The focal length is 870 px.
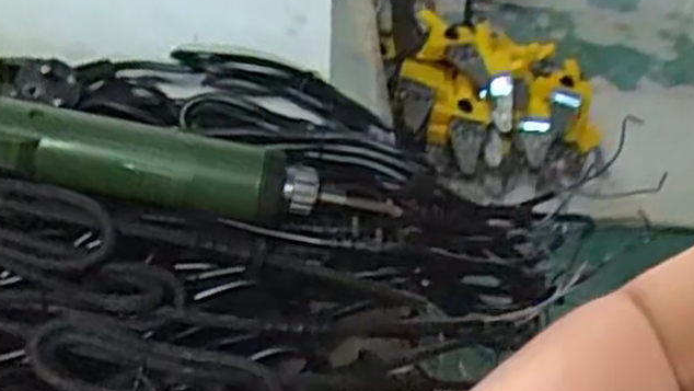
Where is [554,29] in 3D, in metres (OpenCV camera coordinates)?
(0.419, -0.336, 1.736)

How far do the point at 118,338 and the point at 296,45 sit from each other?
0.816 feet

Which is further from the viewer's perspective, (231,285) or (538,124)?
(538,124)

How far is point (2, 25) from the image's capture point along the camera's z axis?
0.58m

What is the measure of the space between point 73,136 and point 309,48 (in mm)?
180

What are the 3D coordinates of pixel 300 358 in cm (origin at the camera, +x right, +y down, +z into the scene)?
(-2.2, 7.9, 42.1)

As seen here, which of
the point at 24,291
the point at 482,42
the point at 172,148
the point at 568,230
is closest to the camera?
the point at 24,291

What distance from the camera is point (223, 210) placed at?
46.0cm

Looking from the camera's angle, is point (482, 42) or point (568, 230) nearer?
point (568, 230)

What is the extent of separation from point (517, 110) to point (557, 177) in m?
0.19

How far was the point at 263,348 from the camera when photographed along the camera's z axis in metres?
0.42

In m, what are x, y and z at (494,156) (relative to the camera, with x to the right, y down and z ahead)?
(0.279, -0.075, 1.625)

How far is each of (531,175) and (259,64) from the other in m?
1.19

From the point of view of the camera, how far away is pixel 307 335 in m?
0.42

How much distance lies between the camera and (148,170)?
1.459ft

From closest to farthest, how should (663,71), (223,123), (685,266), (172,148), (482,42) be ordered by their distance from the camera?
(685,266)
(172,148)
(223,123)
(482,42)
(663,71)

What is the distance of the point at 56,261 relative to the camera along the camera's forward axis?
39.2 centimetres

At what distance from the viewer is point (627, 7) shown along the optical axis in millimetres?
1844

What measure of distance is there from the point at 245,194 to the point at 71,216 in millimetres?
90

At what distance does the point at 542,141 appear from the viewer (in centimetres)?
162.7

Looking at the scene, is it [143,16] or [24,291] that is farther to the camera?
[143,16]

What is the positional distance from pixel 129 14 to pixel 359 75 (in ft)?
0.67

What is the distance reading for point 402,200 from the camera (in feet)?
1.64
